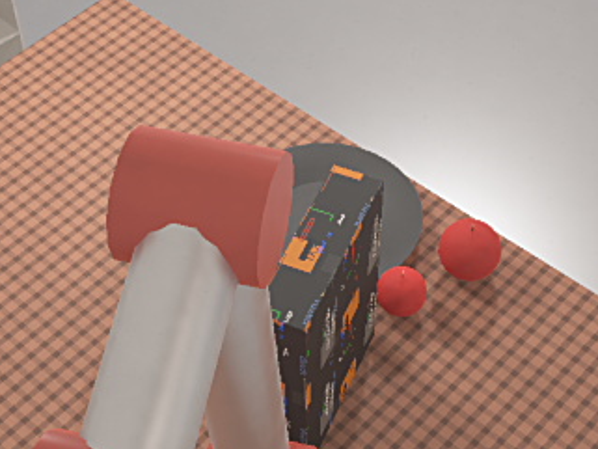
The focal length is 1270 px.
**Where along the depth axis is point (231, 340), counting from the camera? (Unit: inches) Roughly is fine. Reply in plain English.**
About 35 inches.

**Tell me by how much point (339, 122) is farther from the camera than the box at pixel (326, 300). (Unit: inches) Roughly is fine. Reply in plain English.**
It's 64 inches deeper.

**What distance separates point (73, 448) from the camera? (Unit: inches) Roughly is fine. Reply in plain English.**
Somewhere near 28 inches.

**How far apart, point to point, are point (339, 122) and the box at pixel (326, 300)? (Unit: inches) Roughly is fine. Reply in plain English.**
Somewhere around 65 inches.

